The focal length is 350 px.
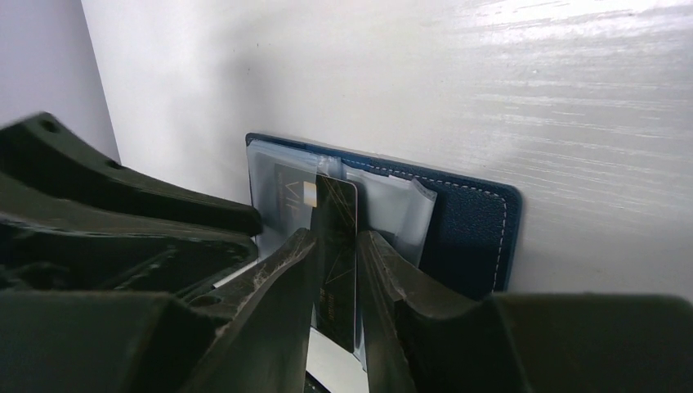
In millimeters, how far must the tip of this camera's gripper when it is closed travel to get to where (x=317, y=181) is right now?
30

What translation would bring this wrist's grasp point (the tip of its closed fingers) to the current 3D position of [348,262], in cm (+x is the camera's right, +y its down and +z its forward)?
(0.5, 1.2, 0.9)

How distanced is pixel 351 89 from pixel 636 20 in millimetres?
92

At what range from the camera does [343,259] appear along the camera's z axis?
0.161 m

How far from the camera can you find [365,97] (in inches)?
5.53

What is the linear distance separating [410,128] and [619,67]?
0.203 feet

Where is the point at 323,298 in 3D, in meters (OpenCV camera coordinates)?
(-0.010, 0.053, 0.180)

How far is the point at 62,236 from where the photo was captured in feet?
0.482

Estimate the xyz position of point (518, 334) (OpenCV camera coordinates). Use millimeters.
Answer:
(16, 13, 32)

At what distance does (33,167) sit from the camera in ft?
0.522

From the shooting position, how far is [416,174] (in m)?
0.130

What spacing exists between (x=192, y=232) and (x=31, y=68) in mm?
549

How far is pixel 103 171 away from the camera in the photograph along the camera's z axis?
0.171 metres

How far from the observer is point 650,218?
3.24 inches

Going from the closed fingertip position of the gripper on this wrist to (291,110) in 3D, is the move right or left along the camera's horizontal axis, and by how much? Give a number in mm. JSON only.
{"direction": "left", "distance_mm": 24}

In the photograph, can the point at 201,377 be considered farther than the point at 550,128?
No

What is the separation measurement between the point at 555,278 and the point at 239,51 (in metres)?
0.192

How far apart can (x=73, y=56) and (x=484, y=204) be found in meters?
0.655

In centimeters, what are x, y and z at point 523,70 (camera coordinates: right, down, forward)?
(4.9, -3.4, 9.5)

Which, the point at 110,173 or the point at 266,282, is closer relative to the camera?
the point at 266,282

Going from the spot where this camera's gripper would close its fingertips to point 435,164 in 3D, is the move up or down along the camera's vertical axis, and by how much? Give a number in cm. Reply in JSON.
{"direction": "up", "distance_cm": 2.9}

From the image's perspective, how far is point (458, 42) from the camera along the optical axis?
10.7 centimetres

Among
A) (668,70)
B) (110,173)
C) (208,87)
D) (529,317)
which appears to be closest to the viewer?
(529,317)

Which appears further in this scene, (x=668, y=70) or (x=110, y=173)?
(x=110, y=173)

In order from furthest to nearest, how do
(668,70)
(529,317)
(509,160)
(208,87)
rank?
(208,87)
(509,160)
(668,70)
(529,317)

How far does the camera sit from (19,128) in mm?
158

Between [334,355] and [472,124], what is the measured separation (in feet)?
0.528
